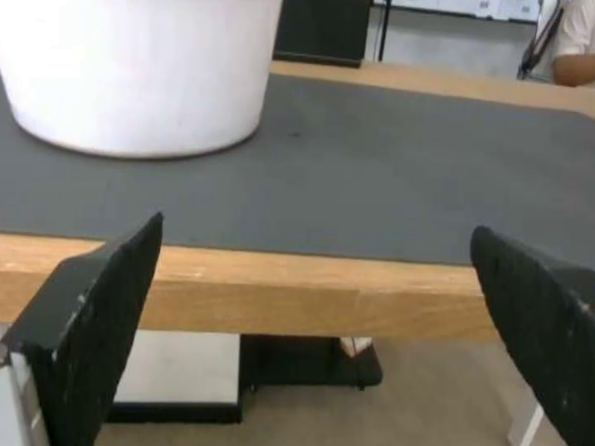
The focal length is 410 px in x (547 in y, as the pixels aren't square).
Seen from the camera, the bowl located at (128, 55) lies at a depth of 0.238 m.
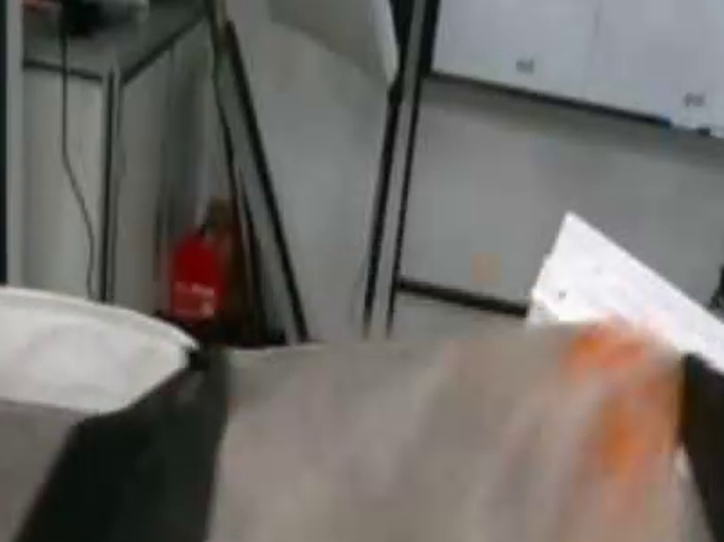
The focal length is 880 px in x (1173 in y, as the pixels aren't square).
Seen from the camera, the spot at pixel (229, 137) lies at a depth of 2.717 m.
